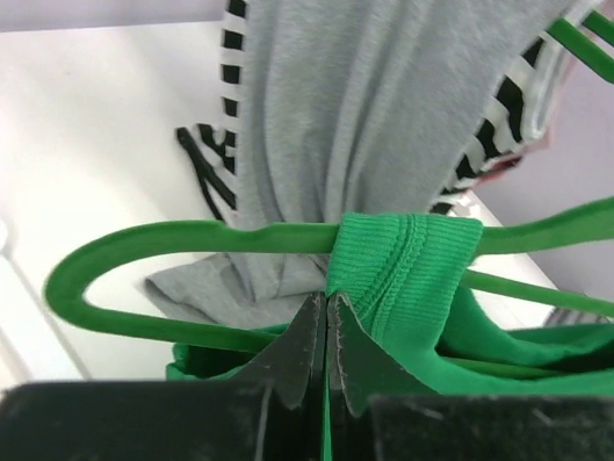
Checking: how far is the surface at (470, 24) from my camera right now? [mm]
Approximately 320 mm.
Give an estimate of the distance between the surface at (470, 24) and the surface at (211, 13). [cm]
Approximately 54.7 cm.
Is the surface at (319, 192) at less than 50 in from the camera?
Yes.
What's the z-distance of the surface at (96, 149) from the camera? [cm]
Approximately 52.0 cm.
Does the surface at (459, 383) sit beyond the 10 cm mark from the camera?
Yes.
